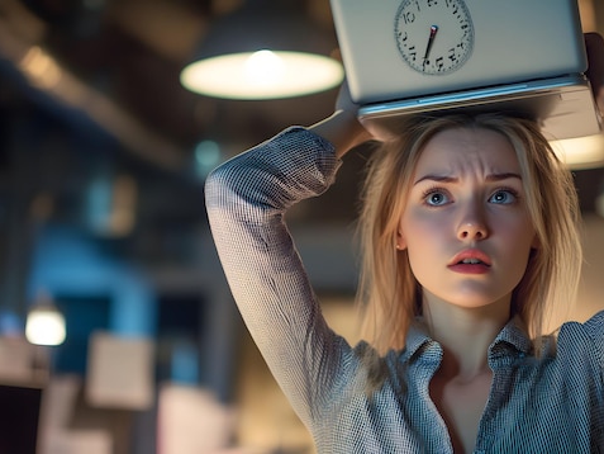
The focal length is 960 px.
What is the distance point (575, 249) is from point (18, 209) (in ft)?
10.1

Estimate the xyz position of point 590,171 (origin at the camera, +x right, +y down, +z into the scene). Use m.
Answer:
(1.07, -0.20, 3.51)

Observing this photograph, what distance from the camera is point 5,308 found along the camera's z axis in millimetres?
3799

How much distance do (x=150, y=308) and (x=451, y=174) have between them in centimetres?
290

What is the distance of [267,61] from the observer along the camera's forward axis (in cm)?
231

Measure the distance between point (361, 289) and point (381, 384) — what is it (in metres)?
0.24

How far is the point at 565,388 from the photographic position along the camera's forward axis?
1083 mm

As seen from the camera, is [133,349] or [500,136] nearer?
[500,136]

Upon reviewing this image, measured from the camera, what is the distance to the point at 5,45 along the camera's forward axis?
3203 mm

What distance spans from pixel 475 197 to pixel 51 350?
294cm

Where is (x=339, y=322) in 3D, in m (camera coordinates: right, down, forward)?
(0.15, 0.37, 3.70)

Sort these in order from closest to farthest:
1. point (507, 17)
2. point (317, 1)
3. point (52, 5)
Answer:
point (507, 17), point (317, 1), point (52, 5)

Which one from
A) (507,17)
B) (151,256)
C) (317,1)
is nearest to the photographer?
(507,17)

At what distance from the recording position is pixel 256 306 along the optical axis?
3.70 ft

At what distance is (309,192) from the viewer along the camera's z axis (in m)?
1.19

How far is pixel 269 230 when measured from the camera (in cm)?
112

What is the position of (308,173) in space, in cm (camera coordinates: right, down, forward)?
(1, -7, 117)

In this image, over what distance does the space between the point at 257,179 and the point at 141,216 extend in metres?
2.90

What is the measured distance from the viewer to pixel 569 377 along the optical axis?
109 cm

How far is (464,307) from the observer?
1.16 m

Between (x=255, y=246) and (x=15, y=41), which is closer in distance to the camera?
(x=255, y=246)

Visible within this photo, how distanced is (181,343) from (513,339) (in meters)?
2.84

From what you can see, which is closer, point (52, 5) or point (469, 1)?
point (469, 1)
